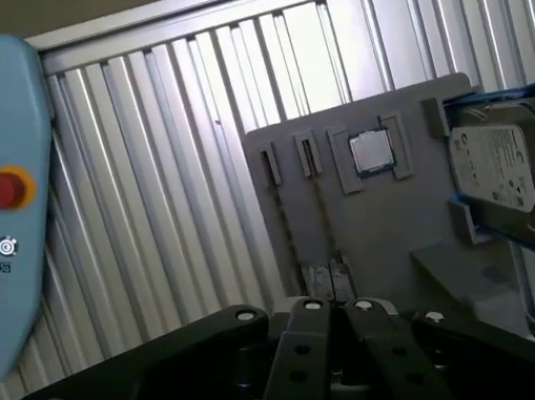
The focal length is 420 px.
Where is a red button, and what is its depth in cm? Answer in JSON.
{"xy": [1, 191], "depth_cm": 31.9}
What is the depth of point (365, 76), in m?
0.369
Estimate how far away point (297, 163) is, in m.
0.364
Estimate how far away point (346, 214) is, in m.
0.370
